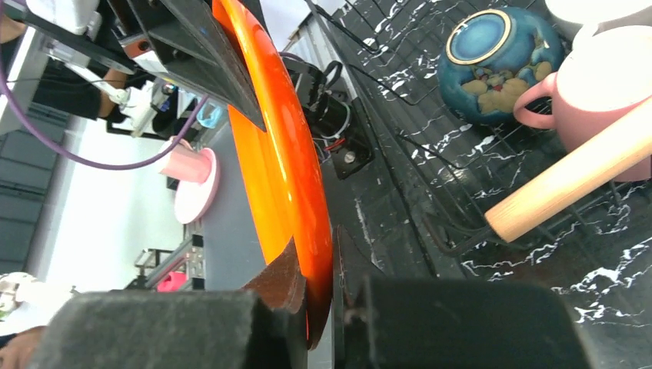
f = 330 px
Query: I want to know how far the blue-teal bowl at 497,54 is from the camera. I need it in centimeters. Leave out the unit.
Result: 30.2
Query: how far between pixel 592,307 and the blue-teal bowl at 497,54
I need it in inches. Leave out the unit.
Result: 9.2
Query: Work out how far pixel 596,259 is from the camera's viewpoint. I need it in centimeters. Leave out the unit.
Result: 28.3
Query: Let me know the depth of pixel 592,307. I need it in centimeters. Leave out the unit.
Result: 27.6
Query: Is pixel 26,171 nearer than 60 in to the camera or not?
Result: no
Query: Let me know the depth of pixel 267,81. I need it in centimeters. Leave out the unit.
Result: 8.7
